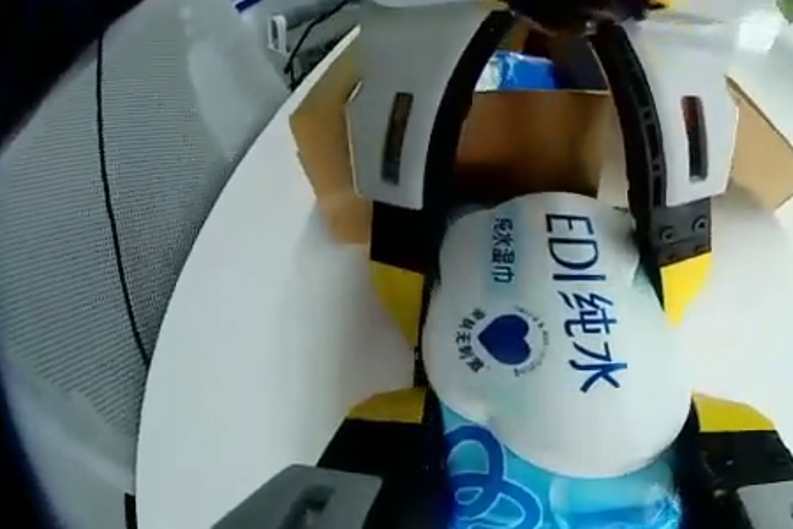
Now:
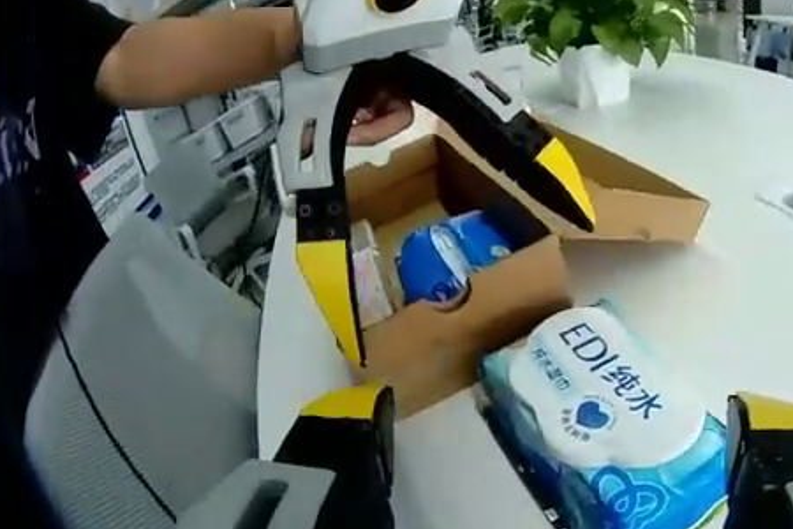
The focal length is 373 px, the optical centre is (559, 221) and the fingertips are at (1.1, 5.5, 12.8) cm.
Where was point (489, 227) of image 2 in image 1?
[549, 76]
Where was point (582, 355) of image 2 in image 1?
[556, 253]
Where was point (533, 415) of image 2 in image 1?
[436, 292]
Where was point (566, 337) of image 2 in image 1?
[552, 222]
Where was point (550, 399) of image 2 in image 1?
[471, 285]
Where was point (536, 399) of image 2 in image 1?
[452, 275]
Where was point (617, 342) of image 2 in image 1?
[615, 264]
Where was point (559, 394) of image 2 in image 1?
[488, 284]
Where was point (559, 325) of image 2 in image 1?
[555, 205]
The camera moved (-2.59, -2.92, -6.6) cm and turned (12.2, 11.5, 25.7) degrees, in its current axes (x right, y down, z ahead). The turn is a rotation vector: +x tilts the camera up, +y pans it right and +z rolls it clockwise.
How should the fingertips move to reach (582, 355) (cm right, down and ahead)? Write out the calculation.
Same point in image 1: (556, 253)
Lens distortion: small
Without the rotation = (556, 253) rotated by (-12.2, -11.5, -25.7) degrees = (514, 350)
Parallax in x = 514 - 582 = -68 px
Pixels from centre = 514 - 559 = -45 px
Depth = (focal length * move right - pixels from centre * move ahead) / parallax = (373 * (-2.59) - (-45) * (-6.6)) / (-68) = (-966.07 - 297) / (-68) = -1263.07 / (-68) = 18.6 cm
Right of the camera ≈ 1.2 cm
Down from the camera ≈ 7.0 cm
From the fingertips = (right, down, depth) - fingertips = (1.2, 7.0, 18.6) - (1.1, 5.5, 12.8) = (0.1, 1.5, 5.8) cm
Would the fingertips close on that exact spot? no
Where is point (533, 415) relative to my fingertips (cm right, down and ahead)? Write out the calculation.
Same point in image 1: (436, 292)
Lens distortion: large, but it has little effect on this depth
Without the rotation = (436, 292) rotated by (-12.2, -11.5, -25.7) degrees = (405, 462)
Parallax in x = 405 - 533 = -128 px
Pixels from centre = 405 - 559 = -154 px
Depth = (focal length * move right - pixels from centre * move ahead) / parallax = (373 * (-2.59) - (-154) * (-6.6)) / (-128) = (-966.07 - 1016.4) / (-128) = -1982.47 / (-128) = 15.5 cm
Right of the camera ≈ -1.2 cm
Down from the camera ≈ 8.9 cm
From the fingertips = (right, down, depth) - fingertips = (-1.2, 8.9, 15.5) - (1.1, 5.5, 12.8) = (-2.3, 3.4, 2.7) cm
Would the fingertips close on that exact spot? no
